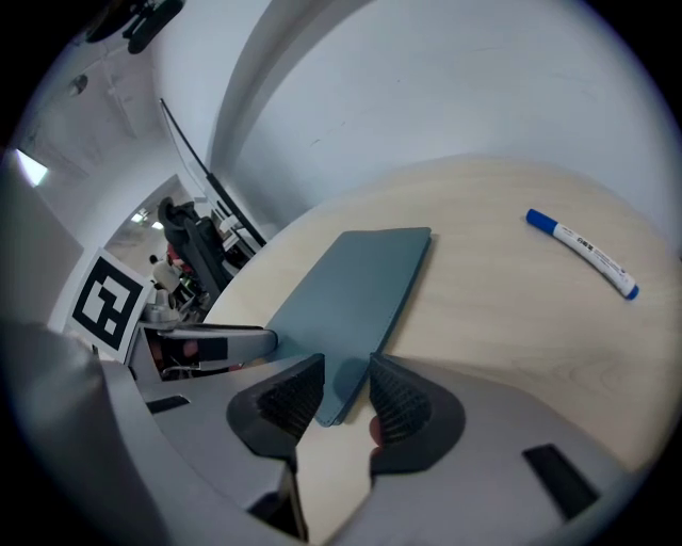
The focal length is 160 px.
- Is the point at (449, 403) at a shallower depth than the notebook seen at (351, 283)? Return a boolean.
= True
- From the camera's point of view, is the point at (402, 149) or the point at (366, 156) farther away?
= point at (366, 156)
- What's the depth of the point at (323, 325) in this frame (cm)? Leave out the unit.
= 15.7
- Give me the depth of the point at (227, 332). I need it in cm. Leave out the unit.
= 11.9
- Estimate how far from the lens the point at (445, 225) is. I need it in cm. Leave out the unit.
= 18.9
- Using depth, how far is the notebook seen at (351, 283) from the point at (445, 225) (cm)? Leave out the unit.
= 14.9
